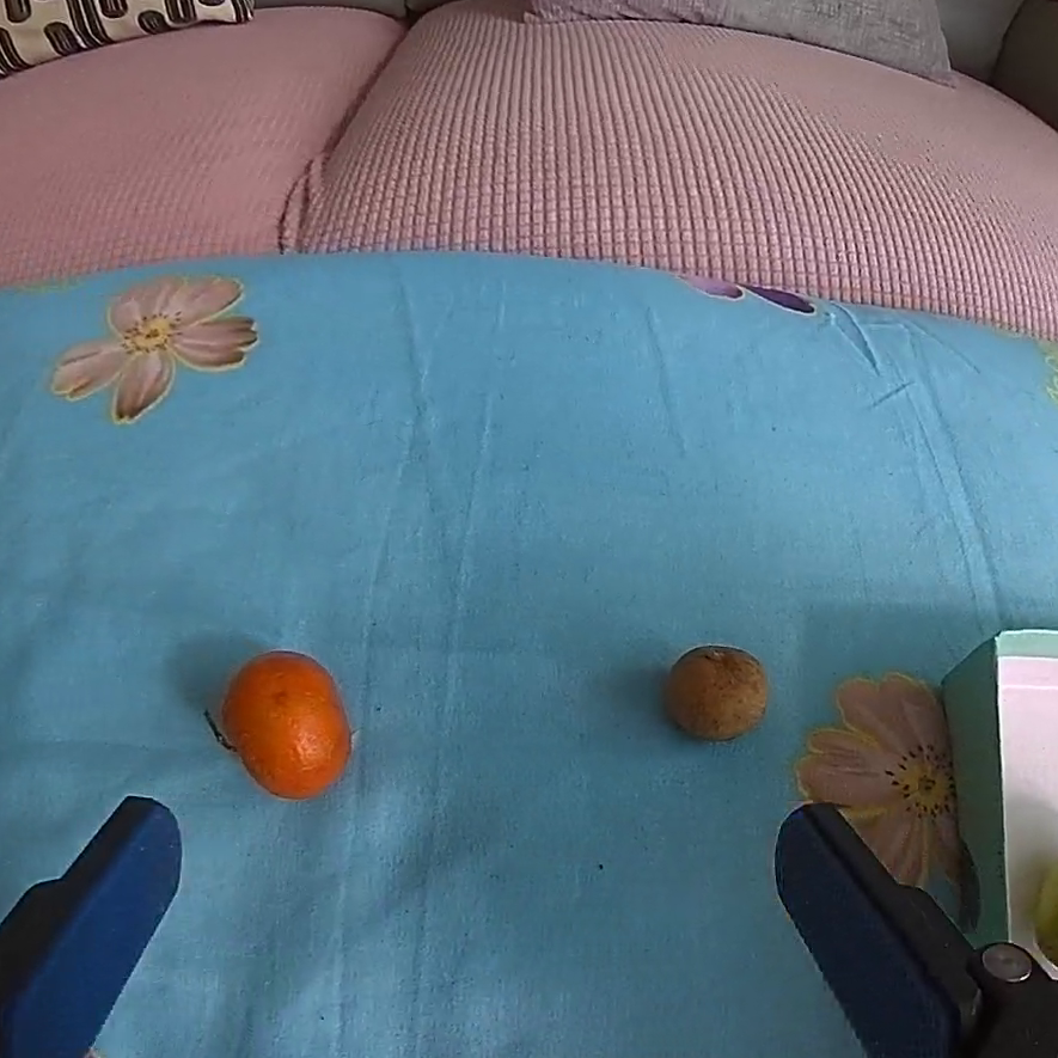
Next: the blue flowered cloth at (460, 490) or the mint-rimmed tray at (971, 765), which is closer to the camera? the mint-rimmed tray
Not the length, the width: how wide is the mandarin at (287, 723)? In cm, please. 2.9 centimetres
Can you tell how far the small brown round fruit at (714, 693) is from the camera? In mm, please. 172 millimetres
